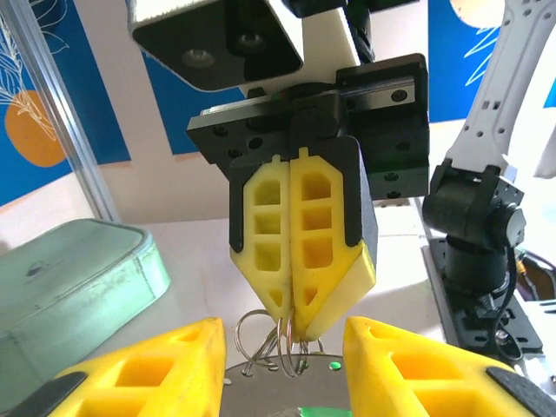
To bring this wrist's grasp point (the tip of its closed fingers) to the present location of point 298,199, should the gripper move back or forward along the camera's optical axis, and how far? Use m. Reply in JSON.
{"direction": "forward", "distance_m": 0.028}

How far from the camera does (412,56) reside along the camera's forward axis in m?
0.12

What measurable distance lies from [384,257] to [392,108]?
387 mm

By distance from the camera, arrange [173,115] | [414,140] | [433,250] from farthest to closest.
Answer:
[173,115] > [433,250] > [414,140]

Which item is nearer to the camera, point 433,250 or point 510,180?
point 510,180

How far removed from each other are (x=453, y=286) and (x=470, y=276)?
2.6cm

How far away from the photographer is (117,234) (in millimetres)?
514

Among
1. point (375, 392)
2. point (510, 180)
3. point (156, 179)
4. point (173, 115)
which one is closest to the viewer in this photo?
point (375, 392)

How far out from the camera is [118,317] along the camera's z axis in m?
0.45

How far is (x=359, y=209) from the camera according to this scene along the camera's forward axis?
11.3 centimetres

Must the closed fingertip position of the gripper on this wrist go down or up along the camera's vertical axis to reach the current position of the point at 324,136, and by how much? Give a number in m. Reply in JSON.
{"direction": "up", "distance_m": 0.060}

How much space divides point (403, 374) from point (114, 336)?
0.46 meters

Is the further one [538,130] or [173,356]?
[538,130]

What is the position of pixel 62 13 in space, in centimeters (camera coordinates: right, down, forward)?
(-43.9, -39.6, 68.8)

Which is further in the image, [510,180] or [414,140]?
[510,180]

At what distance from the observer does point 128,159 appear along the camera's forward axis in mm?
807

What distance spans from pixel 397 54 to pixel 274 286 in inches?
23.25

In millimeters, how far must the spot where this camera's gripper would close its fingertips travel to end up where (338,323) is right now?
321

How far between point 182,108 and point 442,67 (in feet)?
1.66

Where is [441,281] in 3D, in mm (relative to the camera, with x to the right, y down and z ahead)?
(198, 89, 411)

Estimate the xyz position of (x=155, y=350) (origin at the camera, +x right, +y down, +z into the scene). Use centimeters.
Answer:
(-2.7, 3.1, 7.4)

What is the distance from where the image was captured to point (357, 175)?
0.12m

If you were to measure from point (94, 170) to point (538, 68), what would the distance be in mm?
863

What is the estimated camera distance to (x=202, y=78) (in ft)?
0.35

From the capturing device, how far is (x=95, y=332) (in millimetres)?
422

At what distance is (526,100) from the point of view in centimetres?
30.9

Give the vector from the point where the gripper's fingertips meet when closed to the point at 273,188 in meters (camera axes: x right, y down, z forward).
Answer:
(-0.004, -0.042, 0.037)
